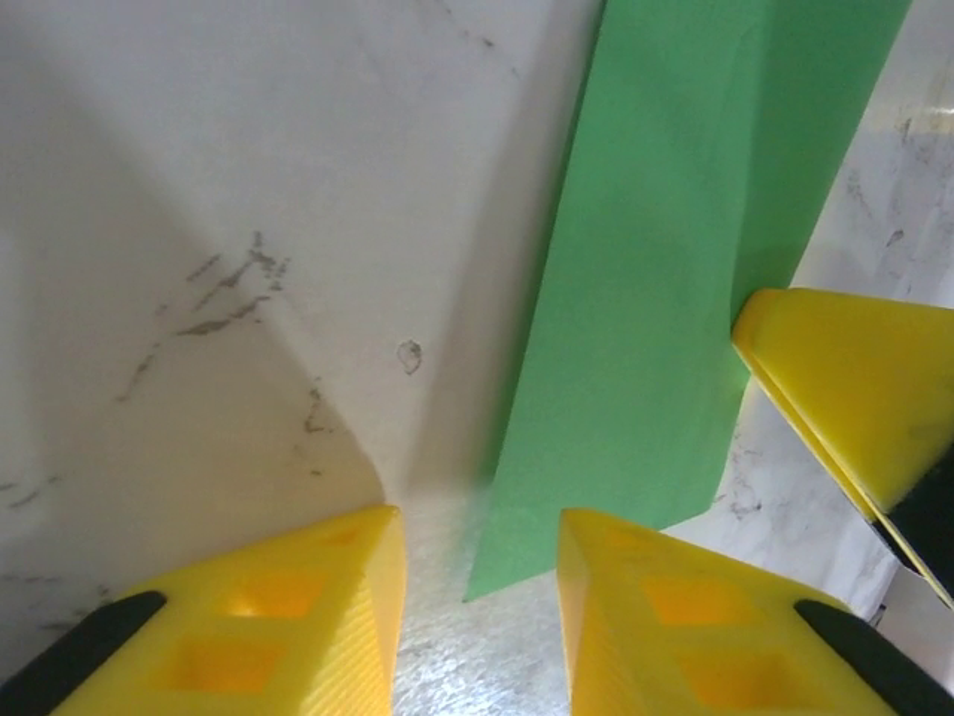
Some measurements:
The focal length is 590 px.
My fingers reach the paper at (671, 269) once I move four centimetres right, three centimetres up and four centimetres forward.
